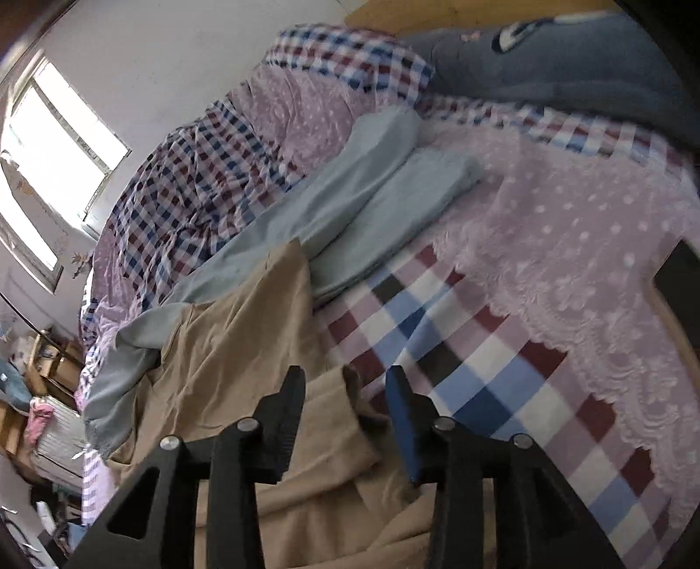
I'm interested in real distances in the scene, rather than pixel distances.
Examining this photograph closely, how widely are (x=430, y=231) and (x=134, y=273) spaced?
0.751 meters

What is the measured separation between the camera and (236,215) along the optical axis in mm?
513

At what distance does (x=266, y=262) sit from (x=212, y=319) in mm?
101

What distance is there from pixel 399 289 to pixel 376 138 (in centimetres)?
25.5

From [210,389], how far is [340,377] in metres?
0.175

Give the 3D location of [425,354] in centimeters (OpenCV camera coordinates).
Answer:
(5.1, 3.3, 16.8)

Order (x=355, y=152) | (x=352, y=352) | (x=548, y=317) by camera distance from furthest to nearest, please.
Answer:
(x=355, y=152)
(x=352, y=352)
(x=548, y=317)

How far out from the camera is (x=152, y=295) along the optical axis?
20.69 inches

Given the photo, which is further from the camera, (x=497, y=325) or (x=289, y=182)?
(x=289, y=182)

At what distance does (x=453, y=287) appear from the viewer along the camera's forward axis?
17.5 cm

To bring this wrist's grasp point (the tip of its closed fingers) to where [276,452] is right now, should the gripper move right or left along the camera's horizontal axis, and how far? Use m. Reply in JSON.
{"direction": "left", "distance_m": 0.021}

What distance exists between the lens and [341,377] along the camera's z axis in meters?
0.157

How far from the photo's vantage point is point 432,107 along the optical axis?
450mm

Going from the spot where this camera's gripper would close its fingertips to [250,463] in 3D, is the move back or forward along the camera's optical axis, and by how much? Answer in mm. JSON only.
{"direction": "back", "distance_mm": 67}

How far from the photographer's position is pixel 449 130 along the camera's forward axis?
35.7 cm

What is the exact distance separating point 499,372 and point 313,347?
140 mm

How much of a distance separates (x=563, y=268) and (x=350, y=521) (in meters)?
0.200

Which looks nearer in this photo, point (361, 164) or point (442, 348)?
point (442, 348)

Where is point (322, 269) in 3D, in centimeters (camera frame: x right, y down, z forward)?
(-2.5, -3.6, 28.3)

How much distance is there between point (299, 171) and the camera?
1.595 ft

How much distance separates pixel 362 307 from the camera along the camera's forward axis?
0.756ft

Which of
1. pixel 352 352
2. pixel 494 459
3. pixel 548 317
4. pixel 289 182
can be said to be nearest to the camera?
pixel 494 459

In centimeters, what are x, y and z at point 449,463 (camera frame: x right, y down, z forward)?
(2.7, 4.2, 5.8)

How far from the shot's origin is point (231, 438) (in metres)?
0.067

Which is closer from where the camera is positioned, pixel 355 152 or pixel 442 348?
pixel 442 348

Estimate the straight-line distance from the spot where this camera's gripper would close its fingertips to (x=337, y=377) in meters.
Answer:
0.030

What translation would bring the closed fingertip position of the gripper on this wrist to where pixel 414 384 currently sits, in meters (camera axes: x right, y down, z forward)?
(0.042, 0.014, 0.030)
